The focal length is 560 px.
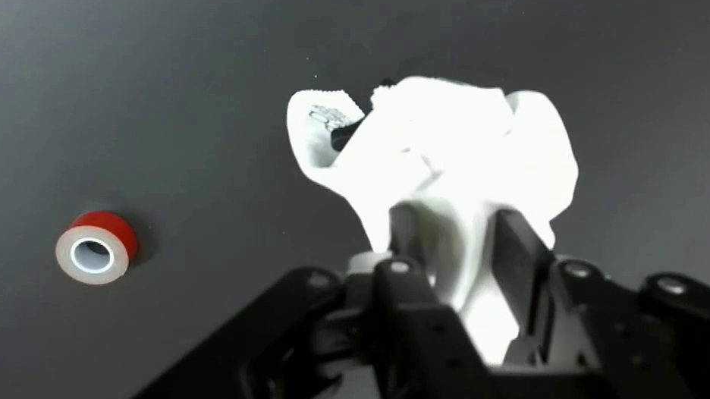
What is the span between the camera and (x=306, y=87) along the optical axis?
40.3 cm

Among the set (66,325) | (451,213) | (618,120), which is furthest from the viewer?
(66,325)

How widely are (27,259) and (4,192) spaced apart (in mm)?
59

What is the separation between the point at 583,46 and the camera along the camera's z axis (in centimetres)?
40.7

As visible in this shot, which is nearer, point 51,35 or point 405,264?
point 405,264

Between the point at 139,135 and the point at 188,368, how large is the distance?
1.147 feet

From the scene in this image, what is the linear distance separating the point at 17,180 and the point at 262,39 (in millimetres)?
213

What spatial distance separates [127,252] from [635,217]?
419 millimetres

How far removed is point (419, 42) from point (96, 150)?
0.25m

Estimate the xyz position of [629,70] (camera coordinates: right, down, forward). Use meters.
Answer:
(0.208, -0.098, 0.419)

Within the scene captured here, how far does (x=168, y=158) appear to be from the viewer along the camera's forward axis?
419 millimetres

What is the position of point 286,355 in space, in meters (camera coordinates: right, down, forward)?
(-0.012, 0.028, 0.102)

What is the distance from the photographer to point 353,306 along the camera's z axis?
0.396 feet

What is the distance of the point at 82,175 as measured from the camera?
41.9 cm

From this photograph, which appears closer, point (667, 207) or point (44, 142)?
point (44, 142)

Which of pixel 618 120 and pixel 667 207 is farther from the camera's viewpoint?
pixel 667 207

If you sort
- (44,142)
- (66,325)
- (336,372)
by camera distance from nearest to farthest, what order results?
1. (336,372)
2. (44,142)
3. (66,325)

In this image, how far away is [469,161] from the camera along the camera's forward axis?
0.17m

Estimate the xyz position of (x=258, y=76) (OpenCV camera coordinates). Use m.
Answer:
(-0.069, -0.088, 0.397)

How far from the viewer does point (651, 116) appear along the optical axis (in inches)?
17.24

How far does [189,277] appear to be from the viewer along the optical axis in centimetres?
46.6

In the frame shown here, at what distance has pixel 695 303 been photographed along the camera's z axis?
11.4 centimetres

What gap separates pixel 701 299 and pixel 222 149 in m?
0.35
